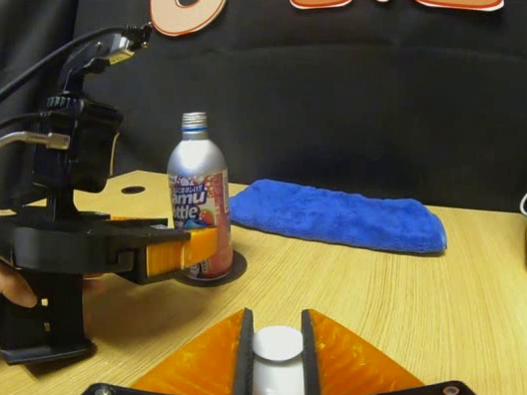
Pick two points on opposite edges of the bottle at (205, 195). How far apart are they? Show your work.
True size ≈ 5.6 cm
Edge pixels: (170, 199), (228, 193)
Apparent size = sqrt((228 - 170)^2 + (199 - 193)^2) = 58 px
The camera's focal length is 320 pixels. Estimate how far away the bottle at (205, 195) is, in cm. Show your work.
Distance from the camera = focal length * true size / apparent size = 320 * 5.6 / 58 = 30.9 cm
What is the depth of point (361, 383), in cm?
8.1
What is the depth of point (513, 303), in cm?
22.8
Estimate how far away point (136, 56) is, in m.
0.71
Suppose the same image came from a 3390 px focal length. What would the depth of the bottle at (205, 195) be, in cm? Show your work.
Distance from the camera = focal length * true size / apparent size = 3390 * 5.6 / 58 = 327.3 cm
